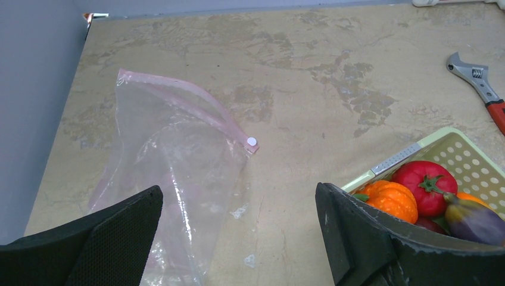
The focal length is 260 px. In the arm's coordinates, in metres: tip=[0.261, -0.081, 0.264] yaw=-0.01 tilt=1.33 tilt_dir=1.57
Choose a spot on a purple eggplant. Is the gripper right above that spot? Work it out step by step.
Purple eggplant: at (476, 223)
Where the gripper would land: (253, 243)
Offset right in the image ~ 0.250 m
Offset up in the image ~ 0.007 m
Image right, in the arm's axes = (cos(yaw), sin(yaw)) = (cos(-0.01), sin(-0.01)) = (1.000, -0.010)
Image up, in the arm's axes = (-sin(yaw), cos(yaw)) = (0.010, 1.000)
Move = offset right * image right + offset up * image up = 0.250 * (1.000, -0.010) + 0.007 * (0.010, 1.000) = (0.250, 0.005) m
Goal = tip + move = (0.261, -0.081) + (0.250, 0.005) = (0.511, -0.076) m
Length of the move = sqrt(0.250**2 + 0.005**2) = 0.250 m
Lined up (within 0.02 m)? 0.250 >= 0.02, so no
